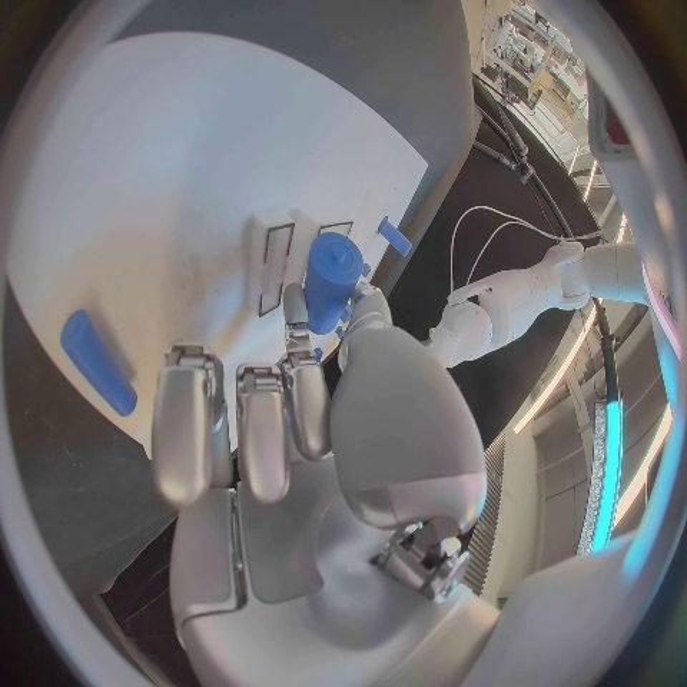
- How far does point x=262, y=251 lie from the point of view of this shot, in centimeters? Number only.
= 9.6
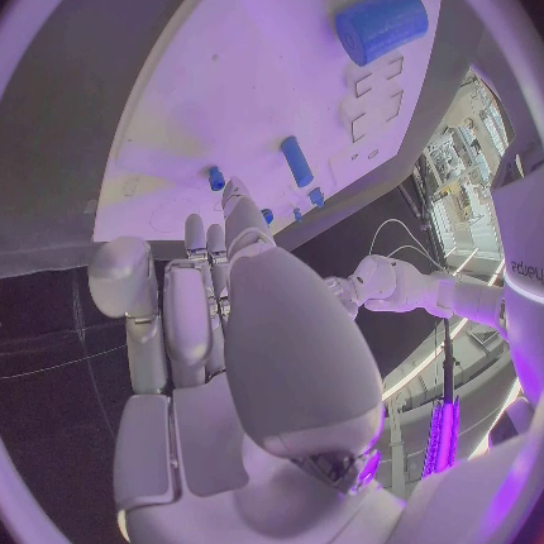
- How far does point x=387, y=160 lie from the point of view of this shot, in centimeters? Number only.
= 30.7
